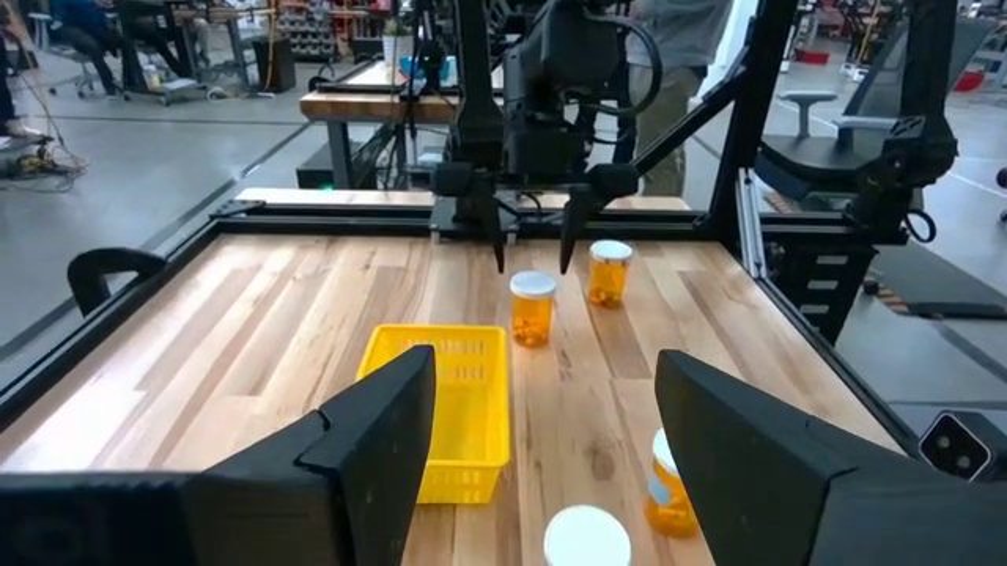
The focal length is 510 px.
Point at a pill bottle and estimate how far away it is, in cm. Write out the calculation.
Pixel: (532, 285)
Edges: (533, 272), (533, 346)
Span in pixels = 346 − 272 = 74 px
True span ≈ 7.6 cm
Distance from the camera = focal length × true span ÷ span in pixels = 510 × 7.6 ÷ 74 = 52.4 cm
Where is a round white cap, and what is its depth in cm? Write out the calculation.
Pixel: (586, 533)
Edges: (545, 535), (627, 535)
Span in pixels = 627 − 545 = 82 px
True span ≈ 4.4 cm
Distance from the camera = focal length × true span ÷ span in pixels = 510 × 4.4 ÷ 82 = 27.4 cm
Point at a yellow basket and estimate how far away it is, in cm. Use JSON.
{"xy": [469, 442], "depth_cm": 40.5}
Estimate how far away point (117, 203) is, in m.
2.994
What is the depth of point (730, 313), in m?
0.582
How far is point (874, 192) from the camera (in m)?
0.732
